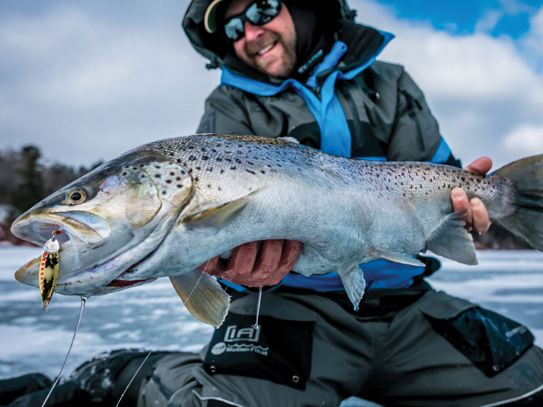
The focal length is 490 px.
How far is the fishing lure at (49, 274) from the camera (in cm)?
44.7
